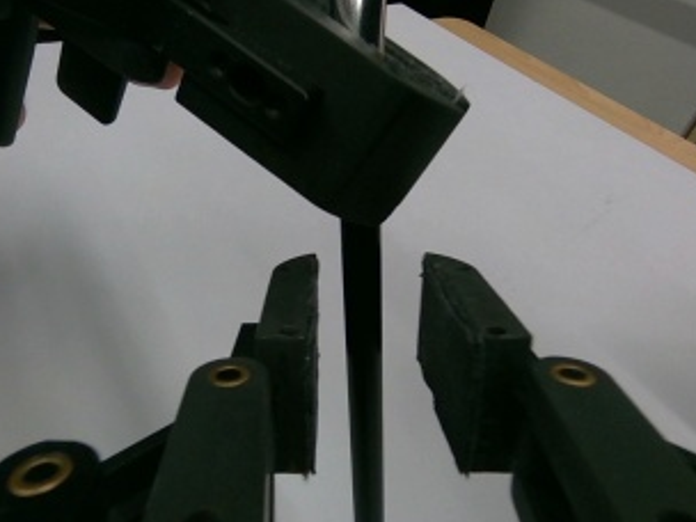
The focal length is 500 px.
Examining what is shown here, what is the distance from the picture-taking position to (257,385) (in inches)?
2.64

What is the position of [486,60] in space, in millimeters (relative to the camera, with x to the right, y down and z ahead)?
(134, -194, 488)

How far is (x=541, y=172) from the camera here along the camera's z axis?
1.175 feet

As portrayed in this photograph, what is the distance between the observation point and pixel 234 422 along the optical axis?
0.060 meters

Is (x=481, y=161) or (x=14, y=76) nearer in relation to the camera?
(x=14, y=76)

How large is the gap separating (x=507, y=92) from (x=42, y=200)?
0.374 metres

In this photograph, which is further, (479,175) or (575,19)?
(575,19)

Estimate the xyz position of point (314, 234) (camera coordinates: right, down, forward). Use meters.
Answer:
(-0.019, -0.015, 0.281)

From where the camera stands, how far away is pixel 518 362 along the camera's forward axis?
7.5 centimetres

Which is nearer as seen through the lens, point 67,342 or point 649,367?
point 67,342

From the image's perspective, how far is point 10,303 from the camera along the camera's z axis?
21.9 cm

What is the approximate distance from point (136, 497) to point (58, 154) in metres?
0.298

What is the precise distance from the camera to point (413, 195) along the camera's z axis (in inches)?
12.55

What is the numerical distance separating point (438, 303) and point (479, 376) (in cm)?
2.0

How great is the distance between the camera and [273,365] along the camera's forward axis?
2.91 inches

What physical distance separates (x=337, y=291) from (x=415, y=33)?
37.3 cm

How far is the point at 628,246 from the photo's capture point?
0.309m
